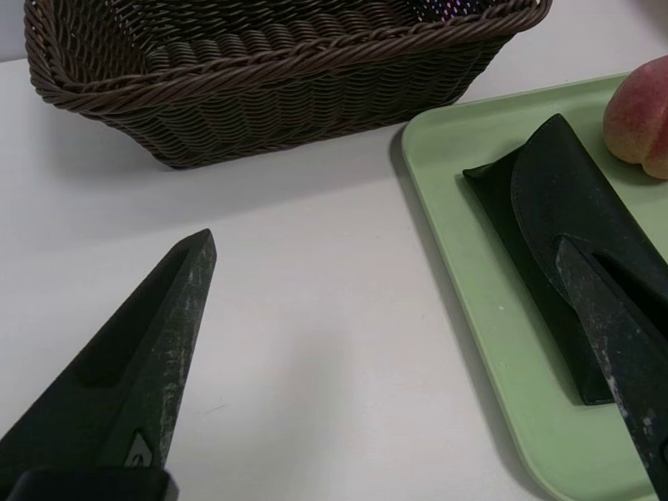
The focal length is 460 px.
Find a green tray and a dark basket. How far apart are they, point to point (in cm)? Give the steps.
Green tray: at (574, 445), depth ≈ 23.4 cm
Dark basket: at (226, 79), depth ≈ 23.5 cm
Offset across the image ≈ 25.8 cm
Depth offset = 23.5 − 23.4 = 0.1 cm
Distance = √(offset across the image² + depth offset²) = √(25.8² + 0.1²) = 25.8 cm
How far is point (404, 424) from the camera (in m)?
0.244
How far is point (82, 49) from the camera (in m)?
0.283
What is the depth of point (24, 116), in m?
0.367
